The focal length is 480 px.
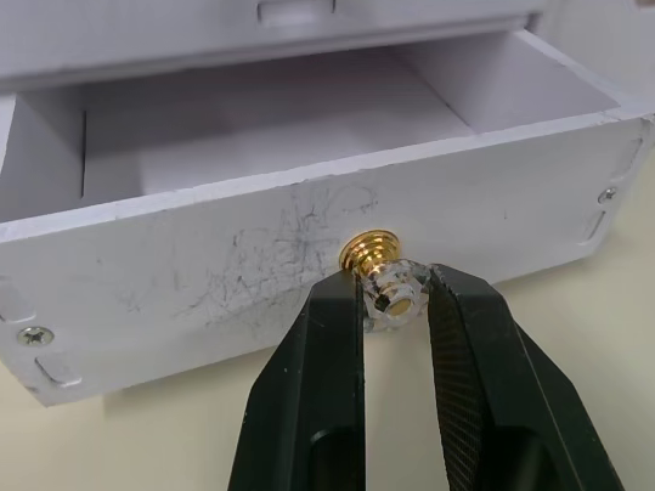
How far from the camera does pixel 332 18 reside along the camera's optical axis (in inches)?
4.79

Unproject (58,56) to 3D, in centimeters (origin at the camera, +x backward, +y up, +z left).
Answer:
(-10.9, 4.2, 6.0)

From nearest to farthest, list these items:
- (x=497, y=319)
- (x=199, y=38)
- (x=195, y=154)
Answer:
(x=497, y=319) → (x=199, y=38) → (x=195, y=154)

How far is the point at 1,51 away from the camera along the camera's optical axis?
0.344ft

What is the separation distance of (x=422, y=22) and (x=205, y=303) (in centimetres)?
9.5

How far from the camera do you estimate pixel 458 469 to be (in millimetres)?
68

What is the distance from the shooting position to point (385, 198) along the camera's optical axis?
0.306ft

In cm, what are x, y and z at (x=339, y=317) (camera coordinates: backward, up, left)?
(-7.9, -1.2, -0.2)

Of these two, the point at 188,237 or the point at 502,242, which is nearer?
the point at 188,237

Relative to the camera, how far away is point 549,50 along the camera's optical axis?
0.440ft

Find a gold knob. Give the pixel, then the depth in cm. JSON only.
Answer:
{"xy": [373, 254], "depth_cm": 9.8}

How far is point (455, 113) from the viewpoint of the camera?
18.0 centimetres

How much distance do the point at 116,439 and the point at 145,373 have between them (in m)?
0.018

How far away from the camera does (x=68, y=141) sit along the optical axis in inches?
5.48

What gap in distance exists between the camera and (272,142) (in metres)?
0.164

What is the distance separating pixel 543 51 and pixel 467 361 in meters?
0.106

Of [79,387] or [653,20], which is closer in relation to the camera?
[79,387]

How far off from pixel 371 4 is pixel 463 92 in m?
0.063
